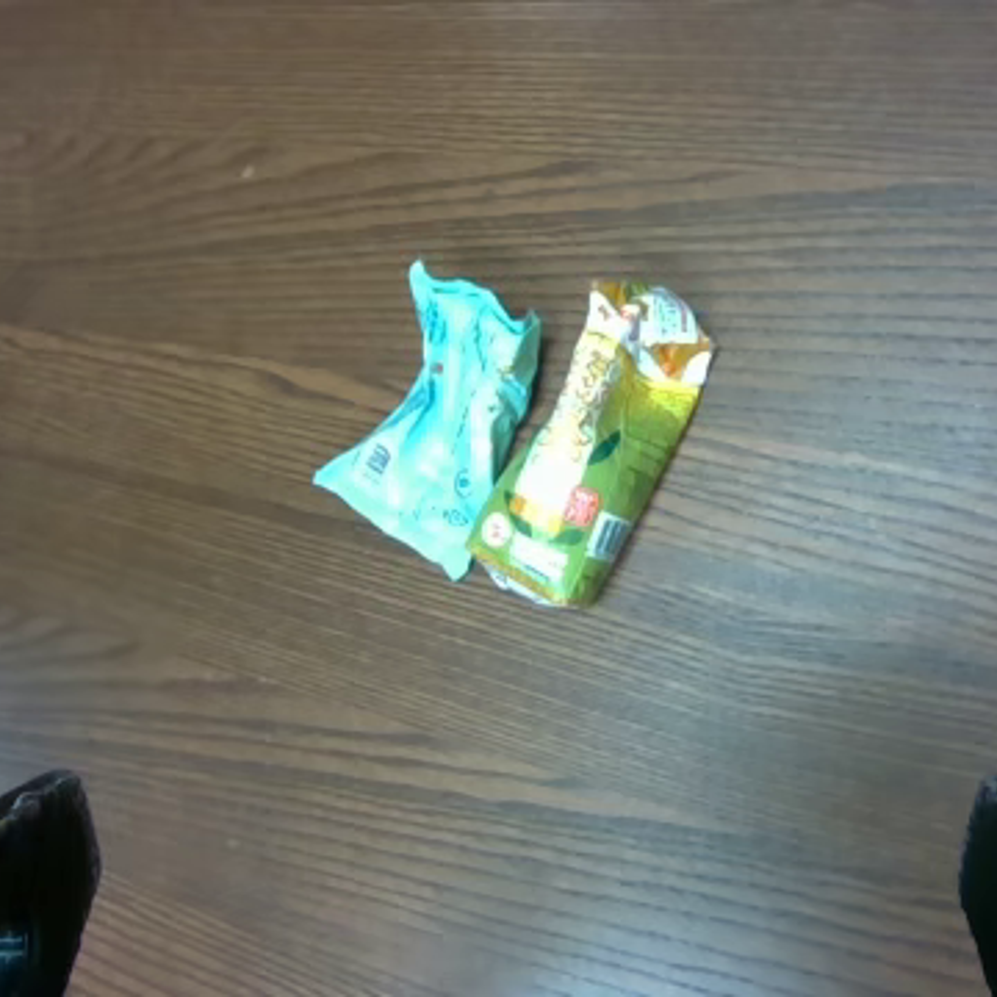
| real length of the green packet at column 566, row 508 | 5.5 in |
